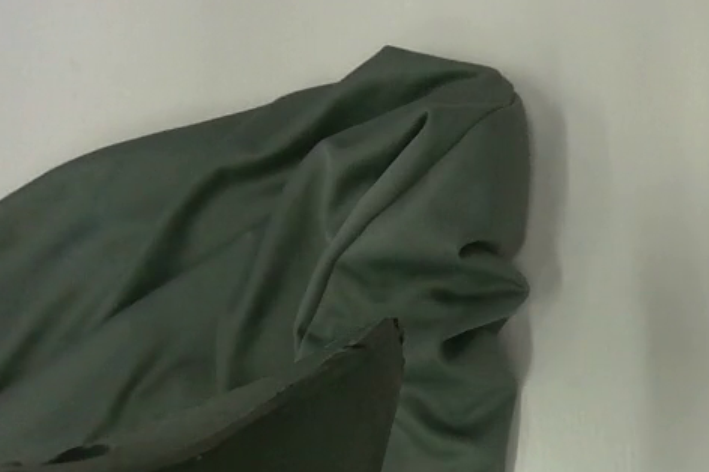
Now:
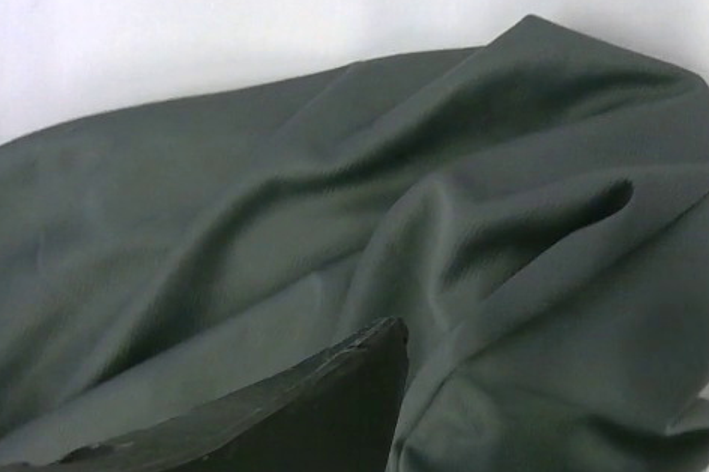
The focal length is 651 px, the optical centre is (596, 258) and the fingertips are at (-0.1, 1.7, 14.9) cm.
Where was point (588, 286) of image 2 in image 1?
[413, 184]
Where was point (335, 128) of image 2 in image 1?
[264, 130]
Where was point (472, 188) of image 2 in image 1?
[343, 143]
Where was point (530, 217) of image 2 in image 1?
[382, 153]
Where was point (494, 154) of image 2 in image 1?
[359, 125]
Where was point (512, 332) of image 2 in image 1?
[364, 226]
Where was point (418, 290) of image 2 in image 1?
[314, 222]
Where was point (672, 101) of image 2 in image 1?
[470, 81]
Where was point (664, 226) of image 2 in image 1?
[459, 137]
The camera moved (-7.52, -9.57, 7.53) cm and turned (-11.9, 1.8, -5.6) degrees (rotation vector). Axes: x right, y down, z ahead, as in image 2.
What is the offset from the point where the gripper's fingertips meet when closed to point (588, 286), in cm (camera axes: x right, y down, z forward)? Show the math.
In image 1: (413, 184)
Lens distortion: small
Corrected for the turn = (413, 184) rotated by (11.9, -1.8, 5.6) degrees = (396, 20)
Parallax in y = 20 - 286 = -266 px
Pixels from centre = 20 - 258 = -238 px
Depth = (focal length * move down - pixels from centre * move ahead) / parallax = (651 * (-9.57) - (-238) * 7.53) / (-266) = (-6230.07 - (-1792.14)) / (-266) = -4437.93 / (-266) = 16.7 cm
Right of the camera = (x - centre x) * depth / focal length = (588 - 596) * 16.7 / 651 = -0.2 cm
Down from the camera = (y - centre y) * depth / focal length = (286 - 258) * 16.7 / 651 = 0.7 cm
From the fingertips = (right, down, depth) - fingertips = (-0.2, 0.7, 16.7) - (-0.1, 1.7, 14.9) = (-0.1, -1.0, 1.8) cm
Between the fingers? no
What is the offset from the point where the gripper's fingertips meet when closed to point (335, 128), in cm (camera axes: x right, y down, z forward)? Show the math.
In image 1: (264, 130)
Lens distortion: small
Corrected for the turn = (264, 130) rotated by (11.9, -1.8, 5.6) degrees = (235, -59)
Parallax in y = -59 - 128 = -187 px
Pixels from centre = -59 - 258 = -317 px
Depth = (focal length * move down - pixels from centre * move ahead) / parallax = (651 * (-9.57) - (-317) * 7.53) / (-187) = (-6230.07 - (-2387.01)) / (-187) = -3843.06 / (-187) = 20.6 cm
Right of the camera = (x - centre x) * depth / focal length = (335 - 596) * 20.6 / 651 = -8.3 cm
Down from the camera = (y - centre y) * depth / focal length = (128 - 258) * 20.6 / 651 = -4.1 cm
From the fingertips = (right, down, depth) - fingertips = (-8.3, -4.1, 20.6) - (-0.1, 1.7, 14.9) = (-8.2, -5.8, 5.7) cm
Between the fingers? no
